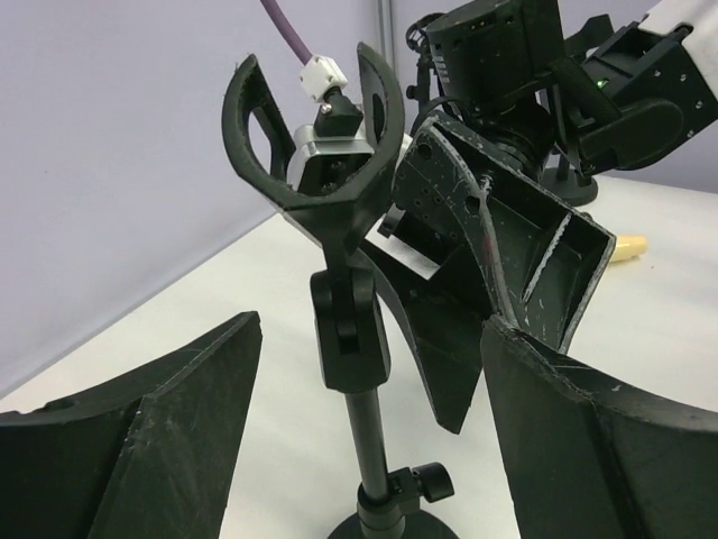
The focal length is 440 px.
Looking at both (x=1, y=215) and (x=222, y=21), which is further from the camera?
(x=222, y=21)

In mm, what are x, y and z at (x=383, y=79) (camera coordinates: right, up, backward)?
(4, 42, -97)

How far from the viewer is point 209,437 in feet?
0.345

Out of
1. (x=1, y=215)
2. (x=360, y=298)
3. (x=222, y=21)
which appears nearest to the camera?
(x=360, y=298)

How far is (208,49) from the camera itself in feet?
1.900

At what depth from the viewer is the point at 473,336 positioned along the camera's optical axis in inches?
9.95

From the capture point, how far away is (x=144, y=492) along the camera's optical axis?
0.075 meters

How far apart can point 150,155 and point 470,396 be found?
511 mm

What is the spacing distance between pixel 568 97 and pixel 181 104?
0.493 meters

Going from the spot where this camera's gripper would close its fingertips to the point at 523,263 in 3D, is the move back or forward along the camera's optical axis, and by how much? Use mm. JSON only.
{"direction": "forward", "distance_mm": 39}

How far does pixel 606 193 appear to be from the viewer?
670 mm

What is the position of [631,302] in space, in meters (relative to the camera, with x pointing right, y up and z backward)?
(0.295, -0.036, -0.480)

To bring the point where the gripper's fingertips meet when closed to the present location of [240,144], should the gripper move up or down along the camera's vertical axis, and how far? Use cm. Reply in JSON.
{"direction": "up", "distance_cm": 4.5}

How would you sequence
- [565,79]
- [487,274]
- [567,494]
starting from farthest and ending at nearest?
[565,79], [487,274], [567,494]

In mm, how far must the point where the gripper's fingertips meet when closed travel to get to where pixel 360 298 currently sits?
28

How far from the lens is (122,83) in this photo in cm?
50.5

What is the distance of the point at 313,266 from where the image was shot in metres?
0.595

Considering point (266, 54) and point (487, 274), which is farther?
point (266, 54)

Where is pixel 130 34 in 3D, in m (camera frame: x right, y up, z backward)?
(-0.268, 0.270, -0.497)

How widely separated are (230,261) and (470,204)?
499mm

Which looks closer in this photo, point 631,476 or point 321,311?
point 631,476

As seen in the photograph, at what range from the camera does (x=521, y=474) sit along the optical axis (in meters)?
0.109

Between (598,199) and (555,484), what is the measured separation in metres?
0.671

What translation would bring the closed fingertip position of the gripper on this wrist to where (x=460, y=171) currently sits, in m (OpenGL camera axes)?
(0.040, 0.061, -0.037)

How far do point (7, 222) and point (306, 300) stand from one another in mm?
327

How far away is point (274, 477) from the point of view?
36.3 centimetres

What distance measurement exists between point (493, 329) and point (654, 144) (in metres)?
0.196
